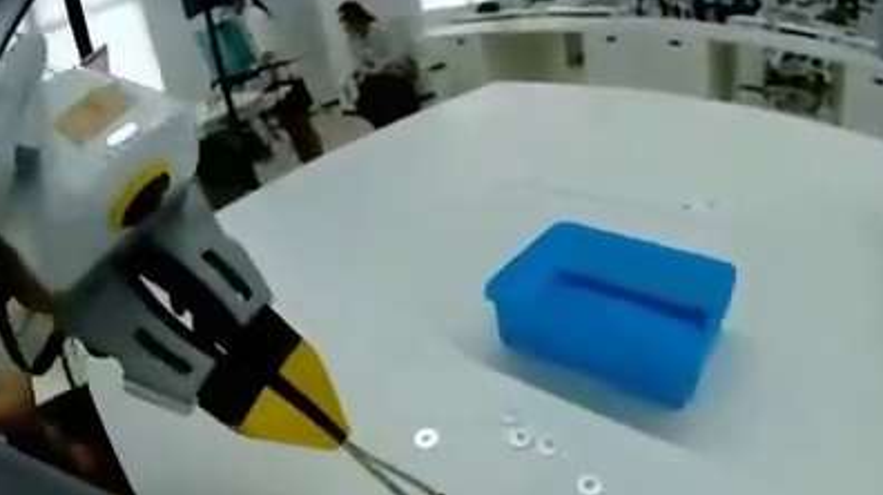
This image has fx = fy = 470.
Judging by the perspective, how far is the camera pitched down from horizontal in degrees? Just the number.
30
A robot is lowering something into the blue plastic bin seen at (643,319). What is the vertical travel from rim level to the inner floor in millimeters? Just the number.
47
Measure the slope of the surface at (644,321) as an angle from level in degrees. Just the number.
1
